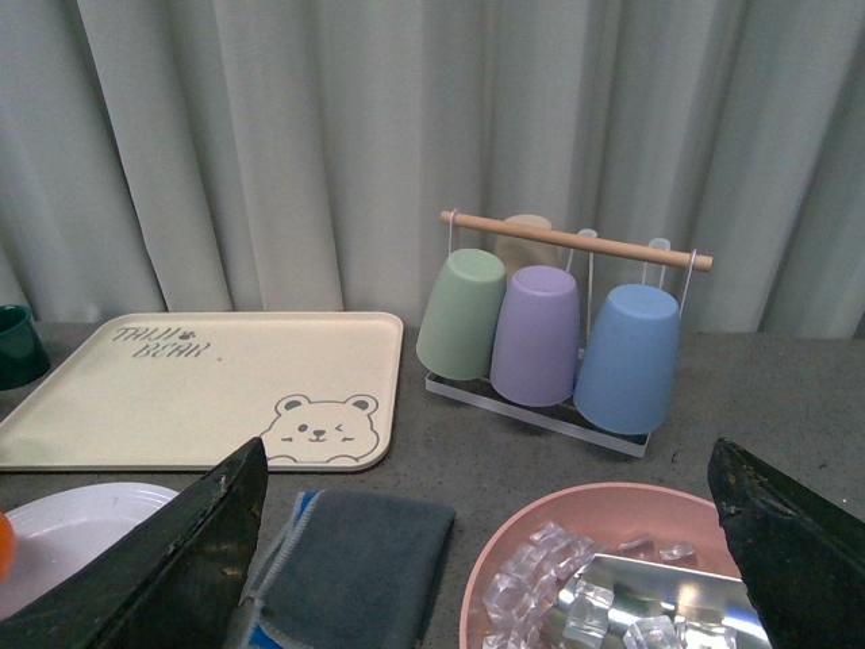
(1) What vertical jog, in the gripper's frame, puts the fingertips in line with the plate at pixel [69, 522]? Give it in inches. A rough figure will do.
Solution: 10 inches down
(2) fingertips to the cup rack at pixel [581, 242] under 23 inches? Return a boolean.
Solution: true
(3) Determine if the end effector, advanced 10 inches along its pointing direction, would still be short of the plate. Return a boolean.
Solution: false
